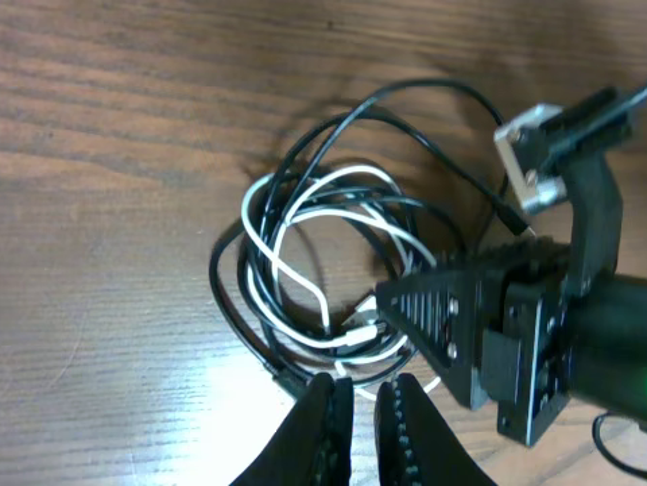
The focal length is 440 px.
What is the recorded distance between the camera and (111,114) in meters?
0.239

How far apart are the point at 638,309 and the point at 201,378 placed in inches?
8.57

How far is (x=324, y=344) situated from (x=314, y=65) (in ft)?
0.530

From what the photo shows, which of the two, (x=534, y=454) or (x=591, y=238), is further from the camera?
(x=534, y=454)

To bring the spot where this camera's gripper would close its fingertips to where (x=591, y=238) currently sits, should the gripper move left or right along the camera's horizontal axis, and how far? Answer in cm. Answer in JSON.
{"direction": "right", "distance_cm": 9.0}

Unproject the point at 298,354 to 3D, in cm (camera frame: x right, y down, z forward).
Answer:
(-1.4, 6.6, 26.2)

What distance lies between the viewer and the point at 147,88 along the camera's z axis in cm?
24.1

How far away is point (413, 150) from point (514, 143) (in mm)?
100

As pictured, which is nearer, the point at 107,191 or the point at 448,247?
the point at 107,191

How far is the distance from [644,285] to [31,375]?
288mm

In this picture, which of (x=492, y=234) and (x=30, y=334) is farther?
(x=492, y=234)

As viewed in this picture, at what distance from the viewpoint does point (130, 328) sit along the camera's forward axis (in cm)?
24.7

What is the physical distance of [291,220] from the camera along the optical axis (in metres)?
0.249

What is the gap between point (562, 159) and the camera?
0.156 metres

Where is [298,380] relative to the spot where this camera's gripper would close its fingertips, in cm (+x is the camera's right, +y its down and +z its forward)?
(-2.3, 4.7, 16.7)

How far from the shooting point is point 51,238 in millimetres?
238

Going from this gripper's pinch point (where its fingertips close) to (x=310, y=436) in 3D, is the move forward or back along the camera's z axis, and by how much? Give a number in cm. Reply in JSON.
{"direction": "back", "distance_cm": 2.8}

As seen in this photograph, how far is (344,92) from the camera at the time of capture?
0.258 m

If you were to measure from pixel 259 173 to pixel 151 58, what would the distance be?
3.18 inches

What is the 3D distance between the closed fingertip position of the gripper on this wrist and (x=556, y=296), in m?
0.099

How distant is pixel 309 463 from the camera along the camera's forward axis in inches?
2.39

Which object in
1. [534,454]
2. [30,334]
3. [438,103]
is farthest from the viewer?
[534,454]

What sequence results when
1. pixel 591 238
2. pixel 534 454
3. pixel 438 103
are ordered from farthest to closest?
pixel 534 454
pixel 438 103
pixel 591 238

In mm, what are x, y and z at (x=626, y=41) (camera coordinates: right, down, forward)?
(214, -143, 288)

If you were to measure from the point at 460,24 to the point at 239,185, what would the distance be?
170 mm

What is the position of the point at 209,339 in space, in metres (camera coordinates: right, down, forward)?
(-0.064, 0.054, 0.254)

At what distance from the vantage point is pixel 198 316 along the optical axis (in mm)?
252
